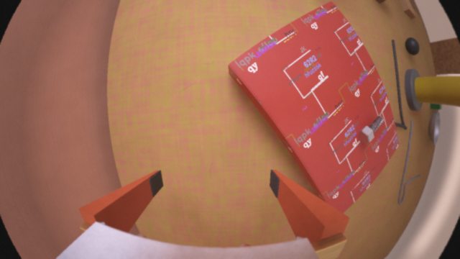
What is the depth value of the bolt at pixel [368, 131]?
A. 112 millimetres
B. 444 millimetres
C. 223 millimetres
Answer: A.
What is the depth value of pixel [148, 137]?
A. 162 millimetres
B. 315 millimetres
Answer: A.
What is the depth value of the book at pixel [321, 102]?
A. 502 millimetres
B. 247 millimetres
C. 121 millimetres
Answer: C.
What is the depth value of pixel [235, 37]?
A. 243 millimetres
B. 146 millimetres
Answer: B.
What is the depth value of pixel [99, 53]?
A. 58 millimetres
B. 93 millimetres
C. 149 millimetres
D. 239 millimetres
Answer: C.
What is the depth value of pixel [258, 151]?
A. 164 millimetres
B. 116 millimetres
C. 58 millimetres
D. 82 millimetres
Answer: A.
